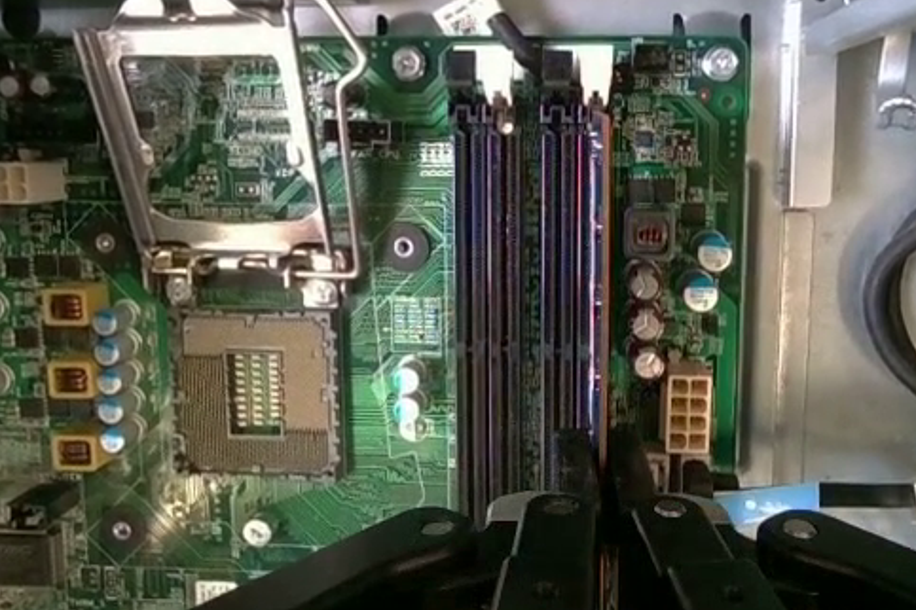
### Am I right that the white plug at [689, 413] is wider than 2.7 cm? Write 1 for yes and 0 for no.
0

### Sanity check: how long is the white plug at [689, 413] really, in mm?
~22 mm.

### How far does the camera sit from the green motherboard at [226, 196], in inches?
~7.1 in.

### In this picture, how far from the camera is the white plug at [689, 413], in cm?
~17.0 cm.

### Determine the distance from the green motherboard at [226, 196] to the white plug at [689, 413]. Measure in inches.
~4.8 in.

